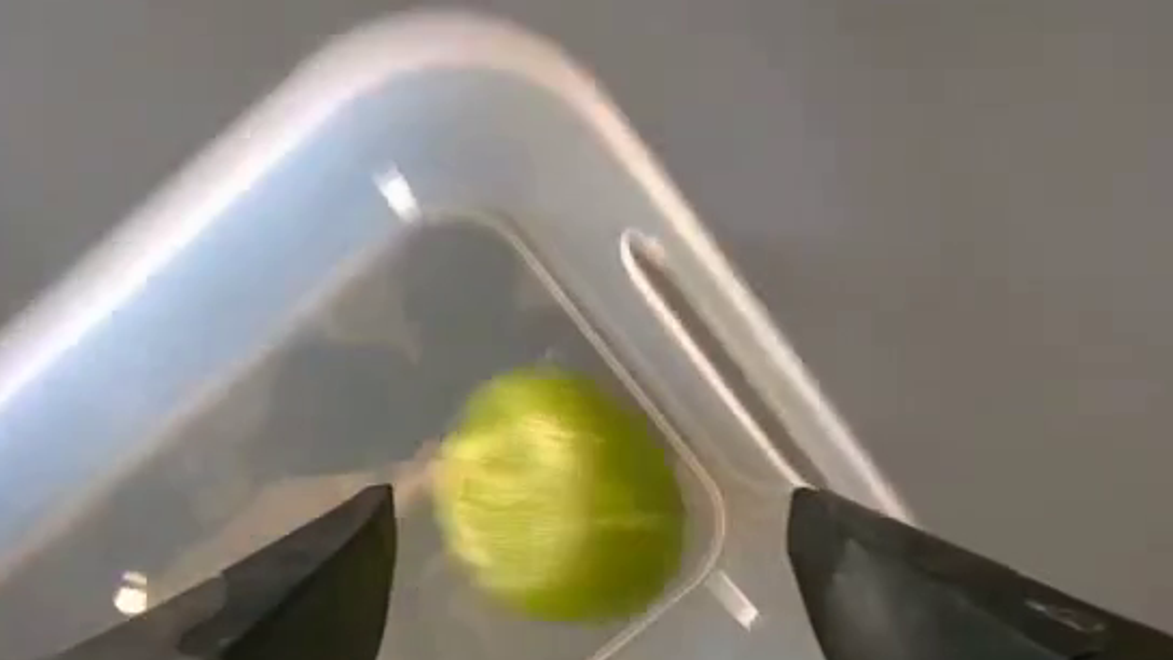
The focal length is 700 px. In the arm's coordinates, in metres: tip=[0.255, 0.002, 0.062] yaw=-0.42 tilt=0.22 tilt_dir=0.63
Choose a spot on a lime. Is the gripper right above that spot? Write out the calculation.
Lime: pixel (559, 495)
Going straight down, the gripper lands at: (562, 459)
Error right in the picture ≈ 0.000 m
Error up in the picture ≈ -0.008 m
Picture right, in the arm's axes = (cos(yaw), sin(yaw)) = (cos(-0.42), sin(-0.42)) = (0.913, -0.408)
Picture up, in the arm's axes = (-sin(yaw), cos(yaw)) = (0.408, 0.913)
Move = error right * picture right + error up * picture up = 0.000 * (0.913, -0.408) + (-0.008) * (0.408, 0.913) = (-0.003, -0.007) m
Goal = tip + move = (0.255, 0.002) + (-0.003, -0.007) = (0.252, -0.005) m
Distance to move = sqrt((-0.003)^2 + (-0.007)^2) = 0.008 m
Lined up (within 0.02 m)? 0.008 < 0.02, so yes
